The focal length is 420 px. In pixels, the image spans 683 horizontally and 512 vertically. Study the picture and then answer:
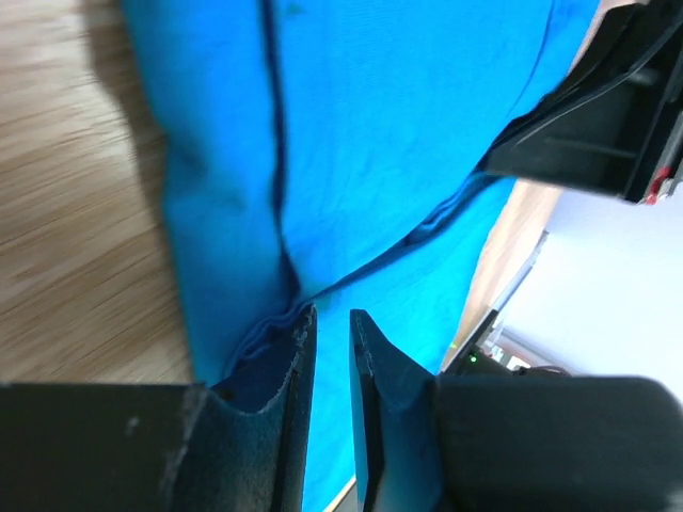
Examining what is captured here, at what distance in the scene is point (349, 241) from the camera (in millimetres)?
147

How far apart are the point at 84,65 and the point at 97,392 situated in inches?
2.20

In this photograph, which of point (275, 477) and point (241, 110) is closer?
point (275, 477)

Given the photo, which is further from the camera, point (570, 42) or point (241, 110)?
point (570, 42)

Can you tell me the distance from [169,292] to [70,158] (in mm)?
42

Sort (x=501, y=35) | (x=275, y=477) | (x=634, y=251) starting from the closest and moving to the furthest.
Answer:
(x=275, y=477)
(x=501, y=35)
(x=634, y=251)

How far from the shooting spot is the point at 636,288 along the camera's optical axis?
2.275 feet

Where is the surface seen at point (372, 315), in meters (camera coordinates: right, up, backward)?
(0.014, -0.027, -0.200)

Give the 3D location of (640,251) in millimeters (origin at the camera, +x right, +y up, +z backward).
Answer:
(471, 11, -654)

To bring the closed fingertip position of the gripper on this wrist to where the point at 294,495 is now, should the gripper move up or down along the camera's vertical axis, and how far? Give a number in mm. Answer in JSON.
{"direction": "down", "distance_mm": 23}

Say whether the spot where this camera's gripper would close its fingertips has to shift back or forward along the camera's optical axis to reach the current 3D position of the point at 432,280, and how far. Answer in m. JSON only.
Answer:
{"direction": "forward", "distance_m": 0.095}

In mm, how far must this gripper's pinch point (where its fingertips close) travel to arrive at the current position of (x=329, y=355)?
40

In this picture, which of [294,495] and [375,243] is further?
[375,243]

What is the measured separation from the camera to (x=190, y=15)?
7.0 cm

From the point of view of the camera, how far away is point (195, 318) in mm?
108

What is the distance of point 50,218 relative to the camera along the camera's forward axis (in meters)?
0.072

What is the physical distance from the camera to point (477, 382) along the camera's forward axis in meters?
0.034

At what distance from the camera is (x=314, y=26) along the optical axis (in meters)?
0.093

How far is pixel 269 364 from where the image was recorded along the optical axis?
9.0 cm

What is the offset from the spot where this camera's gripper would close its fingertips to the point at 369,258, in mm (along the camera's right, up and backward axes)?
(14, 18, -17)

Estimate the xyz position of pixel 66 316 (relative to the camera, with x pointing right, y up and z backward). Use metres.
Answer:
(-0.056, -0.012, -0.084)

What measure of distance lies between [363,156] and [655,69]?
0.183 metres

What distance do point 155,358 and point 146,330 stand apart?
11mm

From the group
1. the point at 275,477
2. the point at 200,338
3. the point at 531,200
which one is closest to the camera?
the point at 275,477

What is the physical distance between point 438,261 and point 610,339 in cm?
71.9

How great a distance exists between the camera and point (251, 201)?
10.1 centimetres
